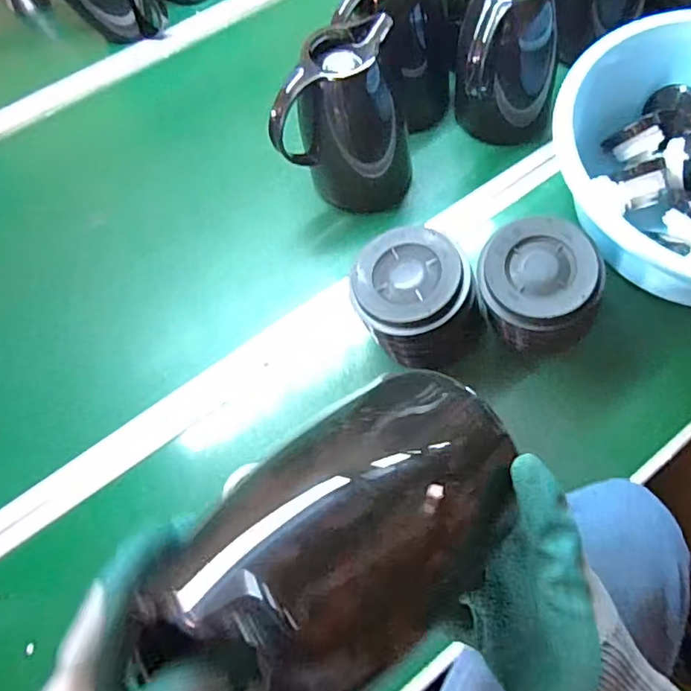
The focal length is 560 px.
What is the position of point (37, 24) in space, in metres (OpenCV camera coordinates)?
(-0.498, -0.540, 0.973)

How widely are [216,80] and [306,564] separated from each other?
87.3 cm

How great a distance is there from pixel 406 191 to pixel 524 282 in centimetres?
24.1

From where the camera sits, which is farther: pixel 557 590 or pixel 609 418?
pixel 609 418

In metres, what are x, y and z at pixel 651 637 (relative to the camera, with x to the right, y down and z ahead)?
(0.215, 0.200, 0.383)

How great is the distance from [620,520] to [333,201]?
1.576 feet

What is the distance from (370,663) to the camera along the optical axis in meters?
0.269

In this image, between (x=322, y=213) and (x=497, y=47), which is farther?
(x=322, y=213)

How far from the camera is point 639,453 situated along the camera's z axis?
0.574m

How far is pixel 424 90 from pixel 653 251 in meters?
0.359

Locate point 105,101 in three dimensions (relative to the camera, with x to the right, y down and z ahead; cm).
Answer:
(-34.8, -37.1, 87.3)

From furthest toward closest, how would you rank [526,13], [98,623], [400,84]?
[400,84] > [526,13] > [98,623]

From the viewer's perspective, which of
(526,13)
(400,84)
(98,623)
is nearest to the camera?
(98,623)

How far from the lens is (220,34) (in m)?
0.905

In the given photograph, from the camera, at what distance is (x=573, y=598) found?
287 mm

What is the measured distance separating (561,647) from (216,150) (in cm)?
89.9

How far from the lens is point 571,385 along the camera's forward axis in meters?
0.594

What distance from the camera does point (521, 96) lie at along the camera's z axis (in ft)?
2.198

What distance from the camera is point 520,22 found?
586 millimetres

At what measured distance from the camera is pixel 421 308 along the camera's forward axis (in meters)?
0.538

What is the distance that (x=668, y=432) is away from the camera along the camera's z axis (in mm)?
573

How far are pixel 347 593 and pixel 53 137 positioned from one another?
2.757 ft

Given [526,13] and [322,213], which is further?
[322,213]
